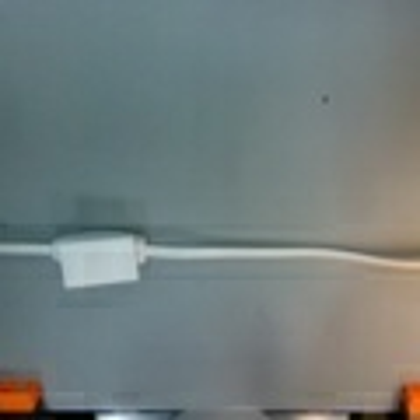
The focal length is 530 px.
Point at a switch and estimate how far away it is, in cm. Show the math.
Location: (96, 257)
Edge pixels: (61, 262), (145, 253)
Span in the image = √((145 - 61)² + (262 - 253)²) = 84 px
Actual span ≈ 5.0 cm
Depth = focal length · actual span / span in the image = 530 · 5.0 / 84 = 31.5 cm
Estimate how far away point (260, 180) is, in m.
0.33
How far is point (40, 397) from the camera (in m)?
0.39
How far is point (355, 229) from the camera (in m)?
0.34
